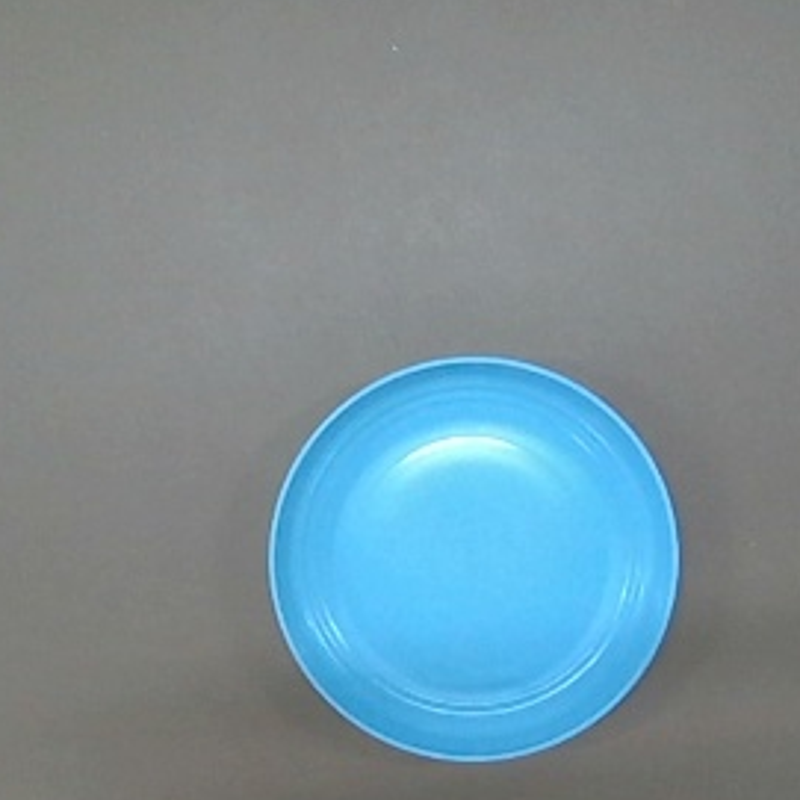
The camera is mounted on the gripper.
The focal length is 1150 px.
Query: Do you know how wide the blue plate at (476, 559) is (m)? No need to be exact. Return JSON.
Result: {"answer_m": 0.20}
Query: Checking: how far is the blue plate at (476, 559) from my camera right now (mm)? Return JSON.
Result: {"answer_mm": 572}
